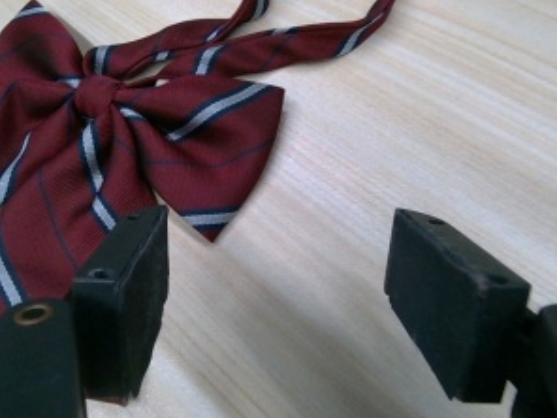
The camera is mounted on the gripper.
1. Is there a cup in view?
No, there is no cup in view.
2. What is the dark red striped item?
A bow tie
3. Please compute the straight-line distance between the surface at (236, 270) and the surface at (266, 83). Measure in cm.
7.2 cm
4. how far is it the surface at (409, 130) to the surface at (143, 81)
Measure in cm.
9.8 cm
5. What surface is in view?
A light wood-grain surface
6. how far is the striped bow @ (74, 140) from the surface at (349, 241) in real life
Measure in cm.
10.2 cm
